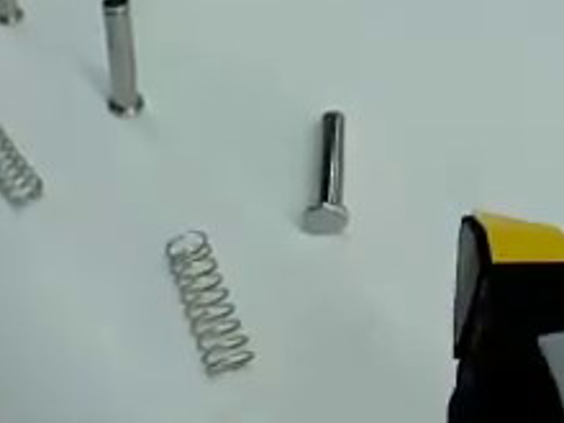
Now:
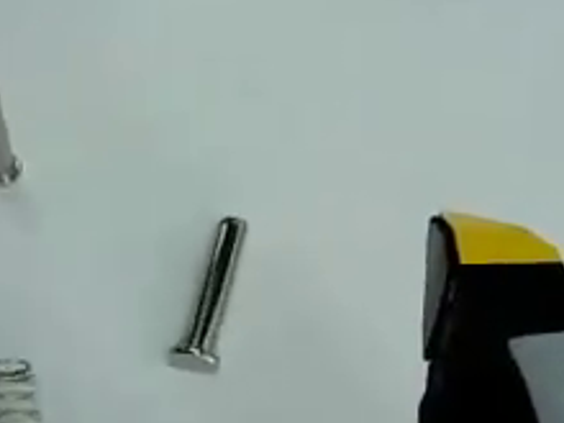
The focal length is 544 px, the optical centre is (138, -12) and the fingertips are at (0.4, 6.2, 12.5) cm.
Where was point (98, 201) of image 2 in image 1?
[215, 116]
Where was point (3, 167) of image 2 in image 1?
[129, 102]
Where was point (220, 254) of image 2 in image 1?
[327, 138]
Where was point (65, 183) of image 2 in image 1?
[183, 109]
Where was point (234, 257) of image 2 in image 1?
[339, 139]
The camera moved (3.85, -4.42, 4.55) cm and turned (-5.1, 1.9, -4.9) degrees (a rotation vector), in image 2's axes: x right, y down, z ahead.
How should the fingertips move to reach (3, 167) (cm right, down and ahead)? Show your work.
Same point in image 1: (129, 102)
Lens distortion: too large to triangulate
Estimated depth ≈ 20.3 cm
Right of the camera ≈ -5.4 cm
Down from the camera ≈ 7.1 cm
From the fingertips = (right, down, depth) - fingertips = (-5.4, 7.1, 20.3) - (0.4, 6.2, 12.5) = (-5.8, 0.9, 7.8) cm
Between the fingers? no
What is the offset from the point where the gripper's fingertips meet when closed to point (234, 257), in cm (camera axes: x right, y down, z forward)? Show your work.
Same point in image 1: (339, 139)
Lens distortion: too large to triangulate
Estimated depth ≈ 17.3 cm
Right of the camera ≈ 3.4 cm
Down from the camera ≈ 9.5 cm
From the fingertips = (right, down, depth) - fingertips = (3.4, 9.5, 17.3) - (0.4, 6.2, 12.5) = (3.0, 3.3, 4.8) cm
Between the fingers? no
